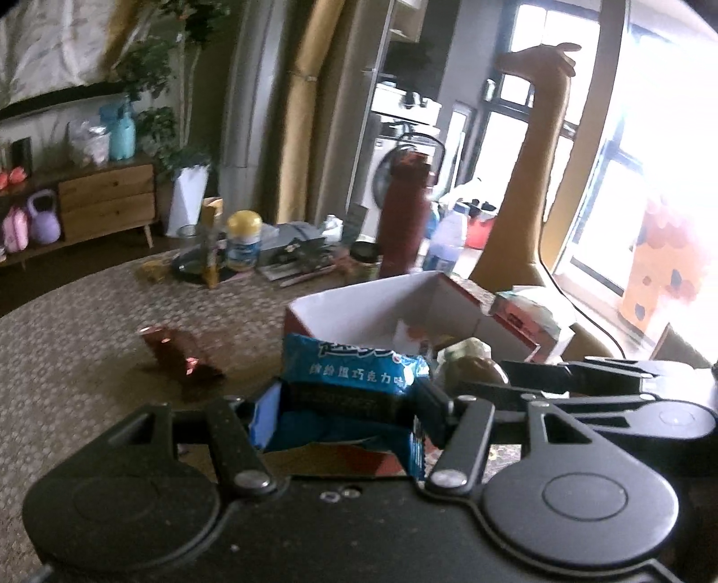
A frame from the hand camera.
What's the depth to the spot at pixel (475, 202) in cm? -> approx. 249 cm
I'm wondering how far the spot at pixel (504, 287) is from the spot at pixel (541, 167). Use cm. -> approx. 38 cm
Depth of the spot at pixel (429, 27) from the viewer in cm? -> approx. 169 cm
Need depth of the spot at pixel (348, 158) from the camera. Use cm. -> approx. 157 cm
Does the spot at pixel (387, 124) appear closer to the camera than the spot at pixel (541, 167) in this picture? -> no
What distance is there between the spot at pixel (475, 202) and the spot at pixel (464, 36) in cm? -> approx. 135 cm
